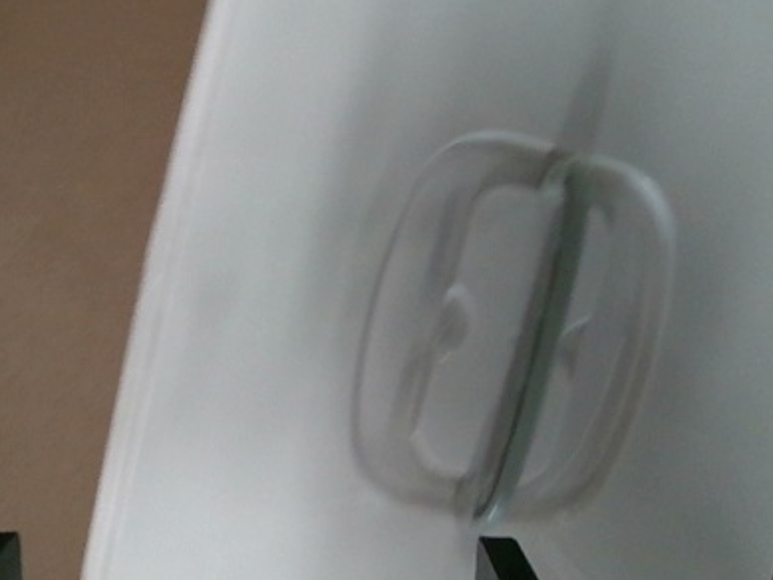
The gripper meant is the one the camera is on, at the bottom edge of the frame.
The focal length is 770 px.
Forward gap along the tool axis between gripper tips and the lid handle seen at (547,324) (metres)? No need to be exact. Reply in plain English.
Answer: The remaining forward travel before the fingers are even with the lid handle seen at (547,324) is 0.09 metres.
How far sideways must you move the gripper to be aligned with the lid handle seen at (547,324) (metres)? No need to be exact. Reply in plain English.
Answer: I need to move sideways to line up with the lid handle seen at (547,324), and the move is 0.09 metres to the right.
